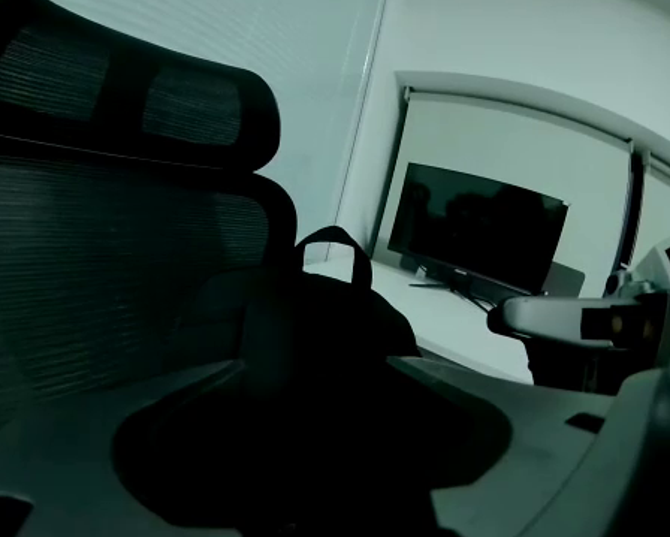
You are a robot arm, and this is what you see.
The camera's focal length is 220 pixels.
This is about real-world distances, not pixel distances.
(1) For the log: distance between pixel (234, 68) and pixel (397, 232)?
Solution: ~33.4in
(2) which one is more distant pixel (329, 253) or pixel (216, 97)
Solution: Pixel (329, 253) is further.
(3) Give me the range from the camera to pixel (453, 337).
Solution: It's about 21.5in away.
(4) How far away from the viewer does pixel (485, 148) sit?
Solution: The camera is 39.3in from pixel (485, 148).
